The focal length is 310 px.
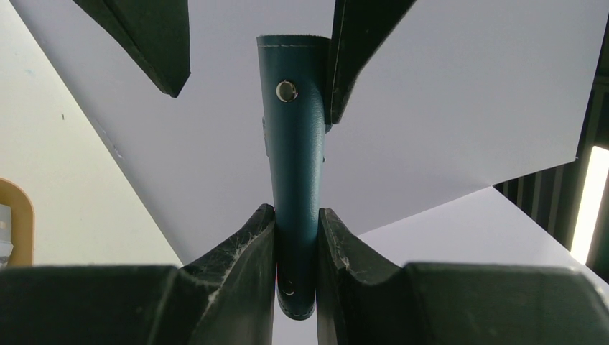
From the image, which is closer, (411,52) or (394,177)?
(411,52)

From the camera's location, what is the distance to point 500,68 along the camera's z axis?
0.744m

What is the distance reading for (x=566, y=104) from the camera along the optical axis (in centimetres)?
83.3

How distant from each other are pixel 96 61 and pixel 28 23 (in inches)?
4.64

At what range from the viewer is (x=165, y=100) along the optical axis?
2.194ft

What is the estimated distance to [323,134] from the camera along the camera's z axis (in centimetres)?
10.1

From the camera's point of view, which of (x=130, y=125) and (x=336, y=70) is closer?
(x=336, y=70)

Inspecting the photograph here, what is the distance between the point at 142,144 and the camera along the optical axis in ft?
2.309

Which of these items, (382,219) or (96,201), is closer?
(96,201)

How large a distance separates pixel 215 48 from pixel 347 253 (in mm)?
648

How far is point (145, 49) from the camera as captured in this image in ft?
0.315

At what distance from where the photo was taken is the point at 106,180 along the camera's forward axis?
2.058 ft

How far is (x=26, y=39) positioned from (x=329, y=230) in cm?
71.6

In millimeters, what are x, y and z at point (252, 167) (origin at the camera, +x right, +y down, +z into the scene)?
(-124, -8, 777)

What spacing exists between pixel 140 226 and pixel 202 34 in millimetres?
437

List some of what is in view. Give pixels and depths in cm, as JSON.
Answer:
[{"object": "holder", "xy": [298, 166], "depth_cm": 10.0}]

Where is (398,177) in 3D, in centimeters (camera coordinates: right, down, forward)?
(26.2, 1.6, 83.9)

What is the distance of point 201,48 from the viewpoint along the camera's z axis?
0.634 metres
